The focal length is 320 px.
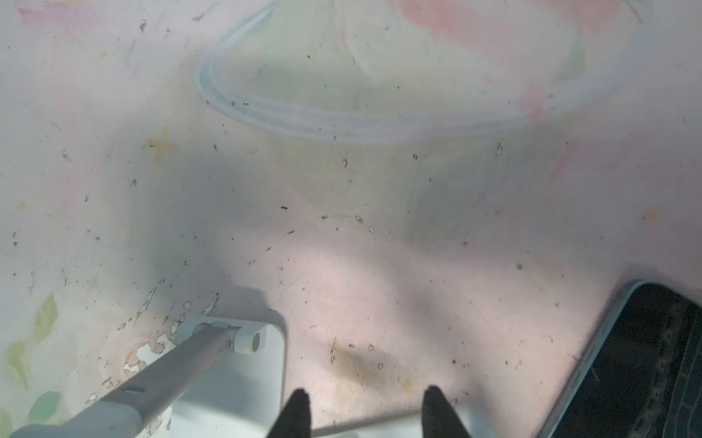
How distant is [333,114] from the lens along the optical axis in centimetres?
20.6

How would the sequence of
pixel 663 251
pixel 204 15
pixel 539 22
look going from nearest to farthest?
pixel 663 251
pixel 539 22
pixel 204 15

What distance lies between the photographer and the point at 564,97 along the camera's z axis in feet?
0.601

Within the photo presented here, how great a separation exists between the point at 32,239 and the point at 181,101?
140mm

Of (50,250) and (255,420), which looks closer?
(255,420)

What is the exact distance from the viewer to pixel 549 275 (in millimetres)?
175

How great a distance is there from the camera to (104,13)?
9.61 inches

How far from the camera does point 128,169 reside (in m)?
0.228

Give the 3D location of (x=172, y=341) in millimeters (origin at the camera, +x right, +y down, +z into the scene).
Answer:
(-113, 73, 209)

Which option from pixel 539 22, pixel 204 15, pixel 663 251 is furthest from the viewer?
pixel 204 15

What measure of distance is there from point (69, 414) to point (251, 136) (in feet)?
0.680

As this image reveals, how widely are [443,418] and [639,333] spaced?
5.70 inches

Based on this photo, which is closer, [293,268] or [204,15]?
[293,268]

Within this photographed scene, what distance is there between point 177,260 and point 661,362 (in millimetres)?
275

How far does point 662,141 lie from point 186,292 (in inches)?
11.48

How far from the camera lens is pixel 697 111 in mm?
170

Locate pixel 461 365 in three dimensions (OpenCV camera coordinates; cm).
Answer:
(6.1, 7.6, 17.8)

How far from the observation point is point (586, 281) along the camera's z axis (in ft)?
0.562

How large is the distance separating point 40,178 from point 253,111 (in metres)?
0.164

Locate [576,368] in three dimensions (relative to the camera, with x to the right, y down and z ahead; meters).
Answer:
(0.120, 0.074, 0.168)

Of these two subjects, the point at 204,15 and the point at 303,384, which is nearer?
the point at 303,384

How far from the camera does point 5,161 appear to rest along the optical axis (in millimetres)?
246

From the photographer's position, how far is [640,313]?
157 mm
